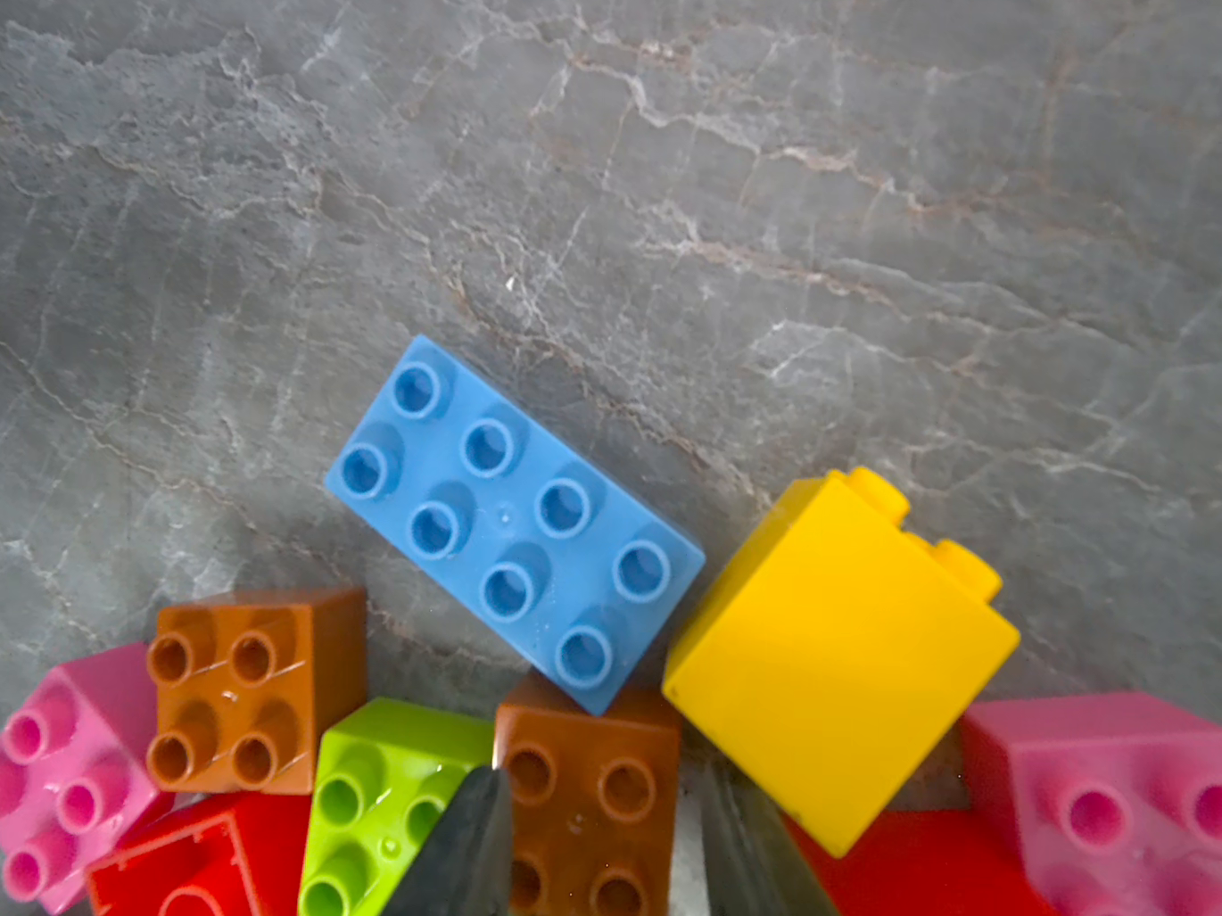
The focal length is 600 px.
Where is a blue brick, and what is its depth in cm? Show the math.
Pixel: (518, 526)
Edge pixels: (366, 414), (654, 637)
Size in the image = √((654 − 366)² + (637 − 414)²) = 364 px
Real size ≈ 6.3 cm
Distance = focal length × real size ÷ size in the image = 600 × 6.3 ÷ 364 = 10.4 cm
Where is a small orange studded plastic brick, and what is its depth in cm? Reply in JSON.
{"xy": [257, 660], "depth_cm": 10.9}
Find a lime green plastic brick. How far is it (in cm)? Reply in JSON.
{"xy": [400, 753], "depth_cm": 10.4}
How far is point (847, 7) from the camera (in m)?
0.119
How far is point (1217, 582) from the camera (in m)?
0.105
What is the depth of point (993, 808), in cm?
9.9
